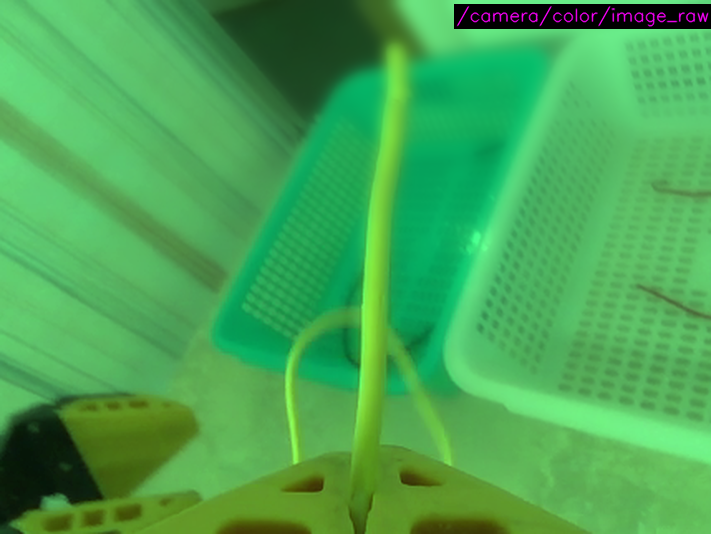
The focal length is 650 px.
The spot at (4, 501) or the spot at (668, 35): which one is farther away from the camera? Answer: I'd go with the spot at (668, 35).
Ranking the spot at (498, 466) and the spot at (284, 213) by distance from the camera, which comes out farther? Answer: The spot at (284, 213) lies farther out.
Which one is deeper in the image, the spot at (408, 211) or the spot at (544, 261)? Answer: The spot at (408, 211) is further away.
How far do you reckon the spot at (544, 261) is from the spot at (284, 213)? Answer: That's roughly 28.1 centimeters.
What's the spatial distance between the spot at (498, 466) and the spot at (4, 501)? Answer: Best guess: 36.4 centimeters.
